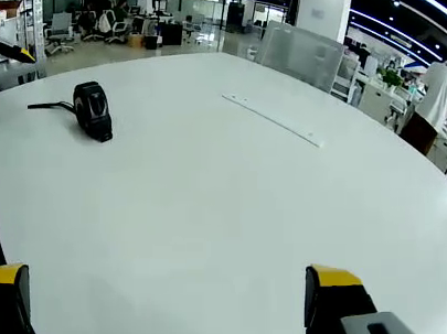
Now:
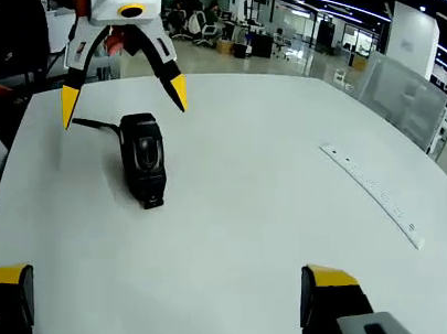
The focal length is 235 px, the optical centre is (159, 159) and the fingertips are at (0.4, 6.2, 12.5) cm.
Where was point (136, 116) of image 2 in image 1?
[85, 84]
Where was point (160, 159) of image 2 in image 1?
[106, 108]
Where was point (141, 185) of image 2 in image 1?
[96, 126]
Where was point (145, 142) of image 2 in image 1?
[96, 95]
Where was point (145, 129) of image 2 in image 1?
[94, 89]
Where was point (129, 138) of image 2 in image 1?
[84, 97]
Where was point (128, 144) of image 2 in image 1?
[84, 101]
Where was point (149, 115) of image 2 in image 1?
[94, 82]
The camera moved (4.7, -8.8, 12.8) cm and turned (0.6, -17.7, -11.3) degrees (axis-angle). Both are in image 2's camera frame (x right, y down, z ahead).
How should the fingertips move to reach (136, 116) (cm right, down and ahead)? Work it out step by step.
In image 1: (85, 84)
Lens distortion: too large to triangulate
Estimated depth ≈ 27.9 cm
Right of the camera = (x - centre x) · depth / focal length = (136 - 159) · 27.9 / 235 = -2.7 cm
Down from the camera = (y - centre y) · depth / focal length = (116 - 159) · 27.9 / 235 = -5.1 cm
From the fingertips = (right, down, depth) - fingertips = (-2.7, -5.1, 27.9) - (0.4, 6.2, 12.5) = (-3.1, -11.3, 15.4) cm
Would the fingertips close on that exact spot? no
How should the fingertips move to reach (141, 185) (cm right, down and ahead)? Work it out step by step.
In image 1: (96, 126)
Lens distortion: small
Without the rotation = (96, 126) rotated by (-0.6, 17.7, 11.3) degrees = (177, 125)
Disparity in y = 125 - 185 = -60 px
Pixels from centre = 125 - 159 = -34 px
Depth = (focal length · move down - pixels from centre · move ahead) / disparity = (235 · (-8.8) - (-34) · 12.8) / (-60) = (-2068 - (-435.2)) / (-60) = -1632.8 / (-60) = 27.2 cm
Right of the camera = (x - centre x) · depth / focal length = (141 - 159) · 27.2 / 235 = -2.1 cm
Down from the camera = (y - centre y) · depth / focal length = (185 - 159) · 27.2 / 235 = 3.0 cm
From the fingertips = (right, down, depth) - fingertips = (-2.1, 3.0, 27.2) - (0.4, 6.2, 12.5) = (-2.5, -3.2, 14.7) cm
Would the fingertips close on that exact spot? no
